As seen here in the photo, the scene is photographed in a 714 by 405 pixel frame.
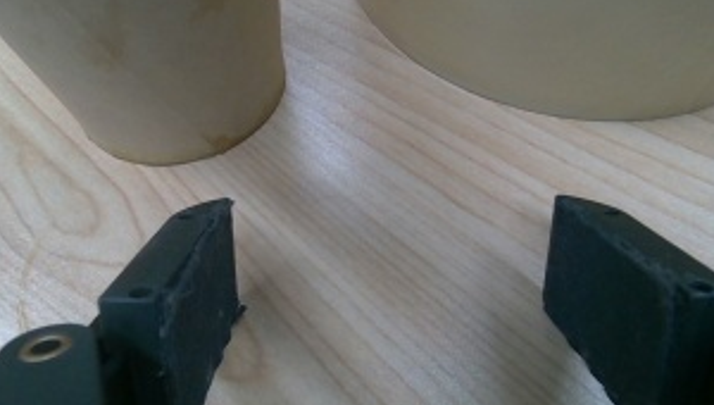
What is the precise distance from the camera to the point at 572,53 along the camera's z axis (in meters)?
0.114

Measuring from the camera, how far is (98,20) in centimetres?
8.0

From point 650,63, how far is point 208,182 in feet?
0.338

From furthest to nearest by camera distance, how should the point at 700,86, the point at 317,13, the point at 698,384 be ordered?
the point at 317,13 → the point at 700,86 → the point at 698,384

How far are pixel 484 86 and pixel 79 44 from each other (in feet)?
0.300

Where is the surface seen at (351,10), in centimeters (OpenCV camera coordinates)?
(-0.2, -5.6, 15.0)

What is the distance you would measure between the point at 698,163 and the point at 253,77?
0.107m

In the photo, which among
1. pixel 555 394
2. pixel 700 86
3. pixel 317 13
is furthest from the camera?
pixel 317 13

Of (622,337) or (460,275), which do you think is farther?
(460,275)

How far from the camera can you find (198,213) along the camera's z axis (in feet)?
0.268

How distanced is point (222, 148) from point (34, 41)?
4.6cm

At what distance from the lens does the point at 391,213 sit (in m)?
0.117

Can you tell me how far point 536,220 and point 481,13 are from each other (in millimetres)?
48

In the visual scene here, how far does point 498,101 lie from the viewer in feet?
0.437

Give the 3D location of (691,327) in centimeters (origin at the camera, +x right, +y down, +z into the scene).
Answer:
(3.9, 1.5, 6.1)

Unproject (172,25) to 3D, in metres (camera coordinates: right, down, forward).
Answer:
(-0.031, -0.030, 0.086)

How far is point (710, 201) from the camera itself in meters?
0.120

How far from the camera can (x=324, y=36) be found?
0.145 metres

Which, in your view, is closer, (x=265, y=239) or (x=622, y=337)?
(x=622, y=337)

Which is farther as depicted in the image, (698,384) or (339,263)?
(339,263)

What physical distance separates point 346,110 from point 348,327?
5.6 cm

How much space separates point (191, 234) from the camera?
75 mm

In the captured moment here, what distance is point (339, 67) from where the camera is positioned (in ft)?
0.456
